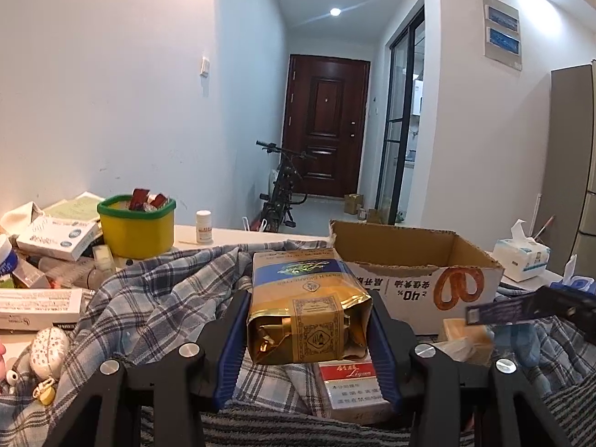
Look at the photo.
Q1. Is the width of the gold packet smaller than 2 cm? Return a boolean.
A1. False

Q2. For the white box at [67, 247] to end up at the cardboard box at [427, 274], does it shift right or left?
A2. right

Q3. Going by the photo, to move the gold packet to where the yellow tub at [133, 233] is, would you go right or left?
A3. left

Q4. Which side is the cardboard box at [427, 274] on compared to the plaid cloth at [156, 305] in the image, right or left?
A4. right

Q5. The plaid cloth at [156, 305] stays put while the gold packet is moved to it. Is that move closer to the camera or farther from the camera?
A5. farther

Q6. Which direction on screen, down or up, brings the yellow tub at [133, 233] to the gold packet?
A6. down

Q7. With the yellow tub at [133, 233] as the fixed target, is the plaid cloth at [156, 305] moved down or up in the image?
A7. up

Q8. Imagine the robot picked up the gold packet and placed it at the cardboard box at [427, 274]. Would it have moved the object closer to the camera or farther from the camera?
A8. farther

